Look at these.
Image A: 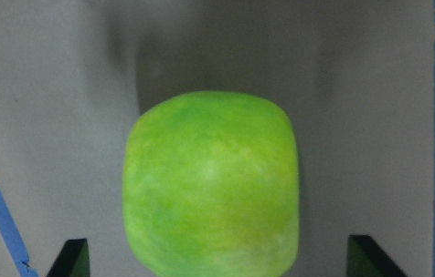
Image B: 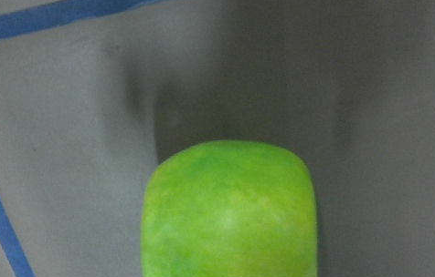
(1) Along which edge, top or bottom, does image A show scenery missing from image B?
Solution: bottom
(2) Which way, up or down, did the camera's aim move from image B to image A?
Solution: down
